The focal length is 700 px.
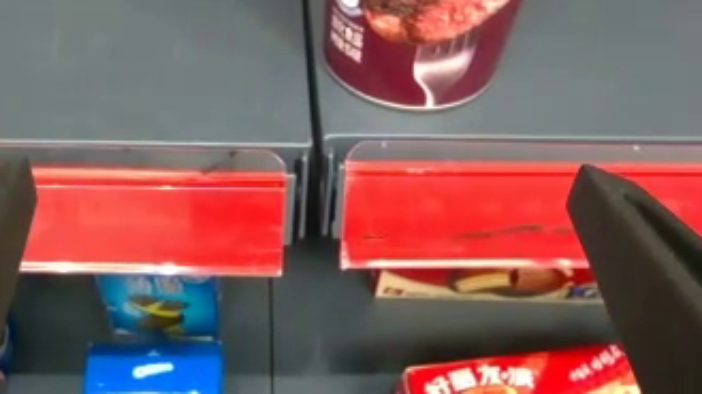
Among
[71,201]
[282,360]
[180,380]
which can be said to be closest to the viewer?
[71,201]

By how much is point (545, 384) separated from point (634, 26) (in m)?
0.297

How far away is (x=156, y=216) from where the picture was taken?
0.230 metres

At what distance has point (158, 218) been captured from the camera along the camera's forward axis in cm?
23.0

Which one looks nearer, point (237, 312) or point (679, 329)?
point (679, 329)

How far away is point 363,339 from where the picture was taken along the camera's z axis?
24.37 inches

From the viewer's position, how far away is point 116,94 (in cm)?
23.9

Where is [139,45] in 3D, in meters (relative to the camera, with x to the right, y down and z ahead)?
(-0.080, -0.057, 0.256)

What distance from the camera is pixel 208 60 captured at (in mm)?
254

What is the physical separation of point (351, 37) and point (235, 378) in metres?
0.419

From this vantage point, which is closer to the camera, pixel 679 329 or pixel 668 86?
pixel 679 329

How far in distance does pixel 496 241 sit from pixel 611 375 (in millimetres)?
307

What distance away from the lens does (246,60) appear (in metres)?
0.256

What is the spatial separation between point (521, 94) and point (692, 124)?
57 mm

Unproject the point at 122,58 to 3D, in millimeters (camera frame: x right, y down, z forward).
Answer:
(-85, -52, 251)

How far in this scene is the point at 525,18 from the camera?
28.4 cm

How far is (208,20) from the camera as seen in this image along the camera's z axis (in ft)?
0.884

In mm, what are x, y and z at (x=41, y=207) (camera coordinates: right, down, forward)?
(-104, 4, 223)

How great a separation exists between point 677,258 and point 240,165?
14.9cm

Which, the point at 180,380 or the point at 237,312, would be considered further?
the point at 237,312

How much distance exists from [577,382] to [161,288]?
313mm

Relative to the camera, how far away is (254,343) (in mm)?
604

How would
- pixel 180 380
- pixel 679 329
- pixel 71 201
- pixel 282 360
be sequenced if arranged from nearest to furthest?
pixel 679 329, pixel 71 201, pixel 180 380, pixel 282 360
